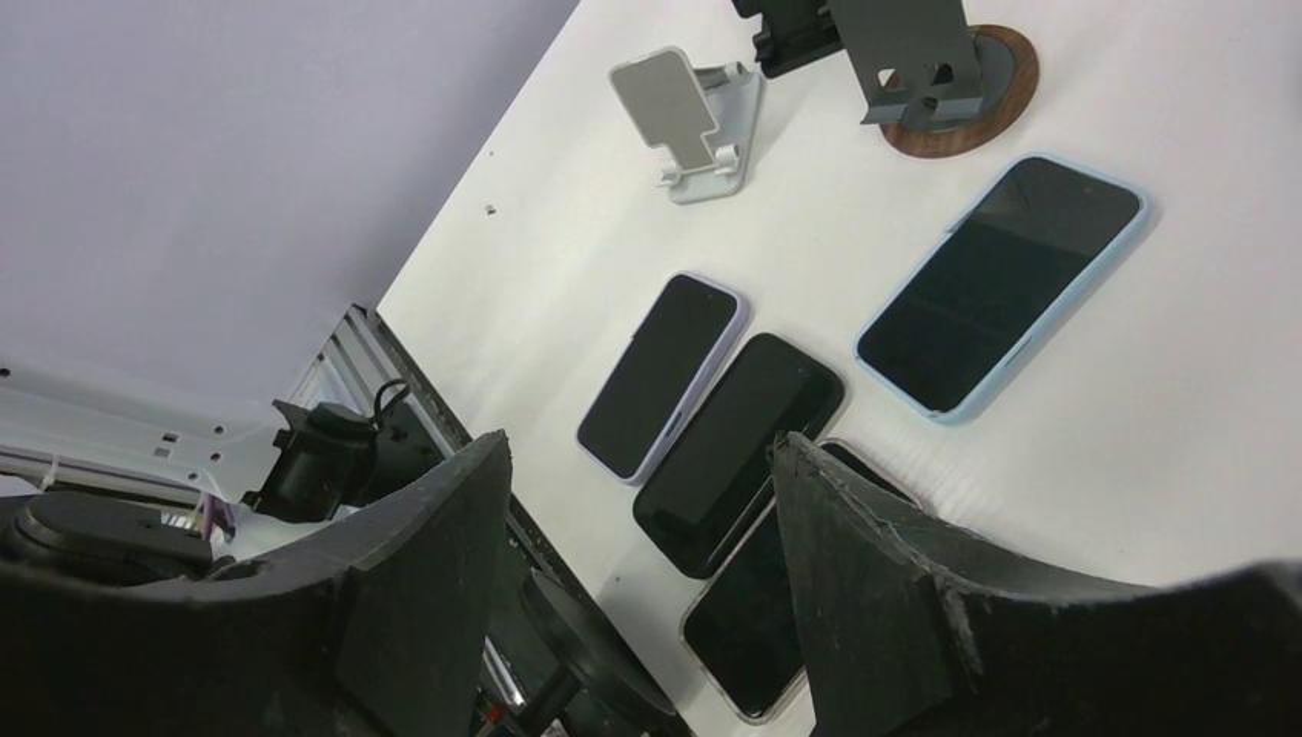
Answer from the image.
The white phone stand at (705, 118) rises 10 cm from the tabletop.
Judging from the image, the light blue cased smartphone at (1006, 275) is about 15 cm long.
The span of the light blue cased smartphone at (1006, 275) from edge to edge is 8 cm.
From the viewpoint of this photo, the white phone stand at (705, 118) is 47 cm away.
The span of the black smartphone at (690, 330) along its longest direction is 15 cm.
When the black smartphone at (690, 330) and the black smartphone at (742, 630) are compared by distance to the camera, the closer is the black smartphone at (742, 630).
